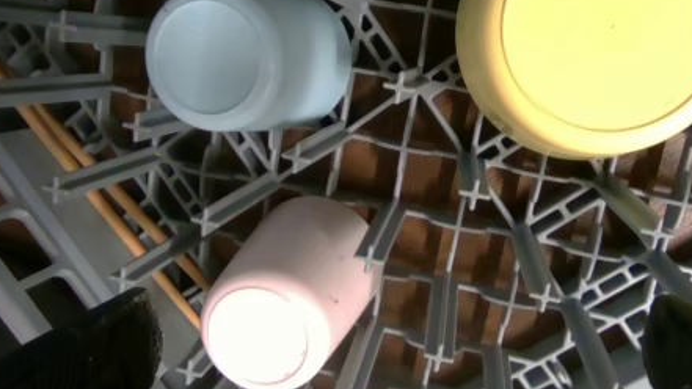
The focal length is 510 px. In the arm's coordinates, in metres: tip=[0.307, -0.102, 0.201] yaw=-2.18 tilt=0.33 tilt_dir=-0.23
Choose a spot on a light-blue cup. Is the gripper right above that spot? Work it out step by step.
Light-blue cup: pixel (248, 55)
Where the gripper would land: (443, 150)
Error right in the image: about -0.071 m
Error up in the image: about 0.051 m
Image right, in the arm's axes = (cos(yaw), sin(yaw)) = (cos(-2.18), sin(-2.18)) = (-0.572, -0.820)
Image up, in the arm's axes = (-sin(yaw), cos(yaw)) = (0.820, -0.572)
Move = error right * image right + error up * image up = -0.071 * (-0.572, -0.820) + 0.051 * (0.820, -0.572) = (0.082, 0.029) m
Goal = tip + move = (0.307, -0.102) + (0.082, 0.029) = (0.389, -0.073) m
Distance to move = sqrt(0.082^2 + 0.029^2) = 0.087 m
Lined up (within 0.02 m)? 0.087 >= 0.02, so no
